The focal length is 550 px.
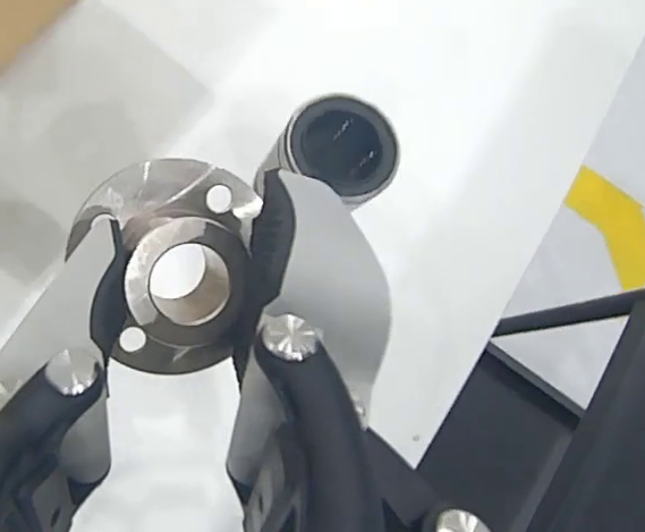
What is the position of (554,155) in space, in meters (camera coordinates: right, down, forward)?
(0.136, -0.066, 0.365)

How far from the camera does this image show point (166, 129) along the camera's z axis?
11.56 inches

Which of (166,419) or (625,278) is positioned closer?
(166,419)

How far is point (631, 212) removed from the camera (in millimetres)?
1220

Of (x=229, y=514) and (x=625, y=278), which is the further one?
(x=625, y=278)

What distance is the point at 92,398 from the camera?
0.078m

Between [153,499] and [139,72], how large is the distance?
0.763 ft

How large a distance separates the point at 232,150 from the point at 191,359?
0.670 feet

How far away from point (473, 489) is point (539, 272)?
41.1 cm

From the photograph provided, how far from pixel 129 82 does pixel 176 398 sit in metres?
0.179

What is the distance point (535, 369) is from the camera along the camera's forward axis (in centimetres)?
109.8

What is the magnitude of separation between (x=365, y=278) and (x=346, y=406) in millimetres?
24

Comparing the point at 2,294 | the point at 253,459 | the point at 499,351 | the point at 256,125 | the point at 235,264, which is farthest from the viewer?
the point at 499,351

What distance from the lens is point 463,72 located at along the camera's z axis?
357 millimetres

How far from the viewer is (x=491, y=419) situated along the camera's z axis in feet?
3.255

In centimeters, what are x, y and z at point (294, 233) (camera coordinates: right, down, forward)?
(-0.6, -0.6, 10.0)

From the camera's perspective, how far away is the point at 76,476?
8.4 centimetres

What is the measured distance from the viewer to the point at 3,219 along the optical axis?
25.8 cm

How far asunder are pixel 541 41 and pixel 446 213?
139 millimetres

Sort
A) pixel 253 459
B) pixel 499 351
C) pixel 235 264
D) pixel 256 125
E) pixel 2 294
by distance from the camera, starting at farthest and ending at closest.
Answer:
pixel 499 351 > pixel 256 125 > pixel 2 294 > pixel 235 264 > pixel 253 459

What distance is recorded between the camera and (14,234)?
0.850 feet

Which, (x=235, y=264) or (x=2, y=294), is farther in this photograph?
(x=2, y=294)

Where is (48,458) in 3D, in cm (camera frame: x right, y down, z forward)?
(-4.0, 2.9, 7.5)
